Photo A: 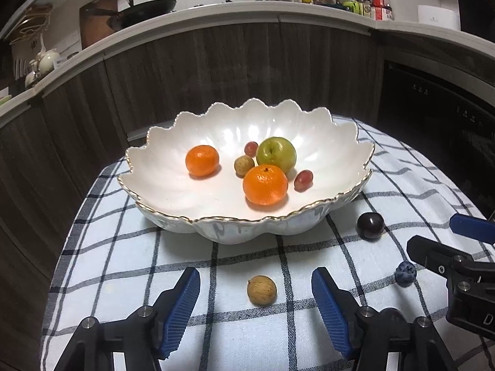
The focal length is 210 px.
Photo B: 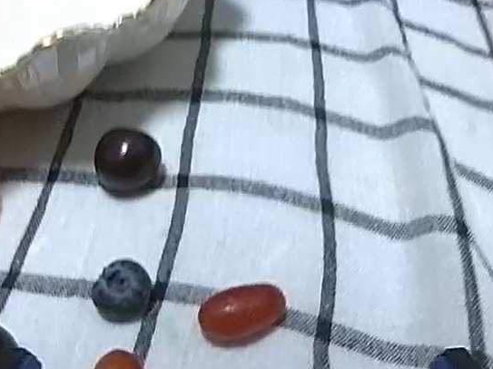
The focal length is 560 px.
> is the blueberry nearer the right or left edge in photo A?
right
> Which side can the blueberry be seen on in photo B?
left
